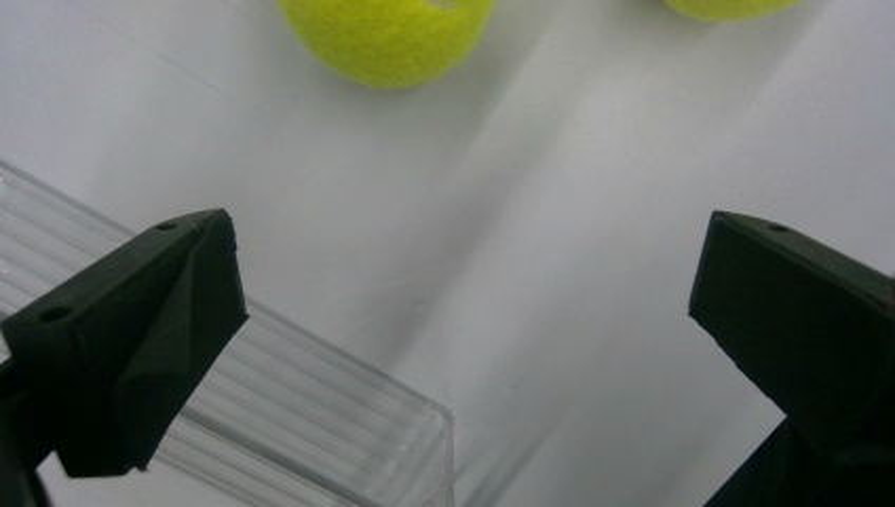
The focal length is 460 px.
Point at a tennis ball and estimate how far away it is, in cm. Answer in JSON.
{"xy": [389, 43], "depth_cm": 12.2}
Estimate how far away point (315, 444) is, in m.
0.21
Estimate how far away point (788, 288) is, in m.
0.07
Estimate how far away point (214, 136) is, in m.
0.18
